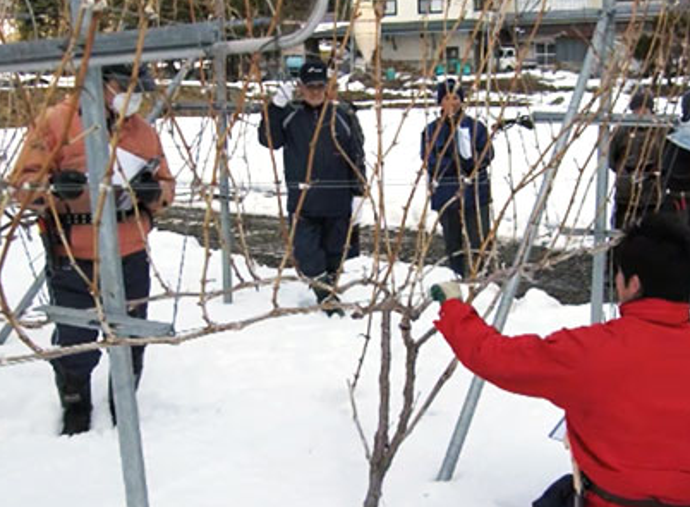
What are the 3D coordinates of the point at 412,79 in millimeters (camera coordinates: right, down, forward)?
(221, -564, 2932)

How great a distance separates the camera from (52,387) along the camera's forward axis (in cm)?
426

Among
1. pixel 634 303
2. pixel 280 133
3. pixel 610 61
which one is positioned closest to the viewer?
pixel 634 303

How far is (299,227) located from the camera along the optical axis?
595cm

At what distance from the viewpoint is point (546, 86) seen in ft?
17.0

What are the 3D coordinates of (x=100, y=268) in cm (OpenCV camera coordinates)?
(-55, 4, 200)

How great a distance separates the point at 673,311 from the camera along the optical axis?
2534 millimetres

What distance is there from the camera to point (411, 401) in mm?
2878

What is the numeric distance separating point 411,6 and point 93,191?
12555 millimetres

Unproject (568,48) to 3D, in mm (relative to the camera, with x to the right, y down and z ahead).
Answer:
(3556, -3235, 14309)

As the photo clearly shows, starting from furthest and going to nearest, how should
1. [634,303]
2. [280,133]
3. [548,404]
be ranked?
[280,133]
[548,404]
[634,303]

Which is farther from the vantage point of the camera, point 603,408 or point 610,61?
point 610,61

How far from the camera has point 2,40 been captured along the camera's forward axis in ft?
7.05

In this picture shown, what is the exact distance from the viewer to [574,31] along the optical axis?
11.2ft

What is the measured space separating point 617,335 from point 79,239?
2.13m

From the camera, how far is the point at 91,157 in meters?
1.95

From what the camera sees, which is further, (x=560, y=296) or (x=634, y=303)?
(x=560, y=296)

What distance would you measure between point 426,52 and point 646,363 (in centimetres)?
112

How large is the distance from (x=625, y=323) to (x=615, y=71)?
0.99 m

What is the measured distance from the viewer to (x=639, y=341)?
97.9 inches

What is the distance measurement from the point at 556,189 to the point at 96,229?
9.63 m

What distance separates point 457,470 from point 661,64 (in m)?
1.75

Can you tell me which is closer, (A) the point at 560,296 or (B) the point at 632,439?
(B) the point at 632,439
